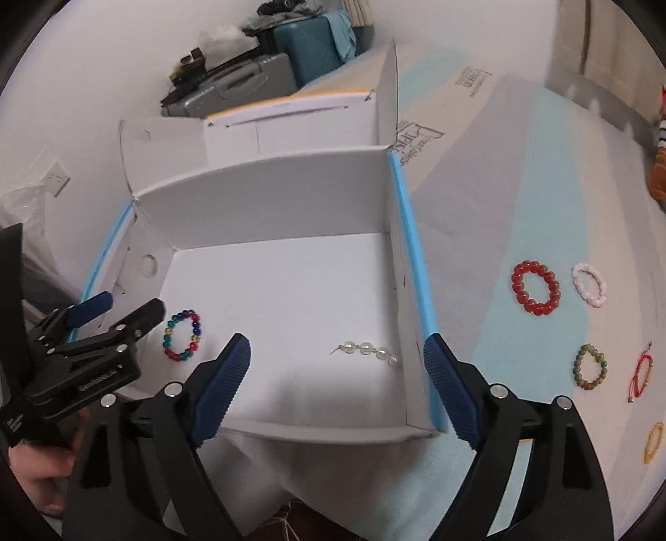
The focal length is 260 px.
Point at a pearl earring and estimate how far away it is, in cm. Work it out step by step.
Pixel: (369, 348)
Edge pixels: (338, 345), (395, 357)
Apparent span = √((395 - 338)² + (357 - 345)²) = 58 px
Real span ≈ 5.7 cm
Distance = focal length × real span / apparent span = 260 × 5.7 / 58 = 25.6 cm
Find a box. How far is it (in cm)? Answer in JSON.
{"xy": [267, 200], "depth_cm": 27.5}
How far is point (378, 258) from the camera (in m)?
0.295
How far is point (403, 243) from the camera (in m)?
0.176
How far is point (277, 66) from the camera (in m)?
0.658
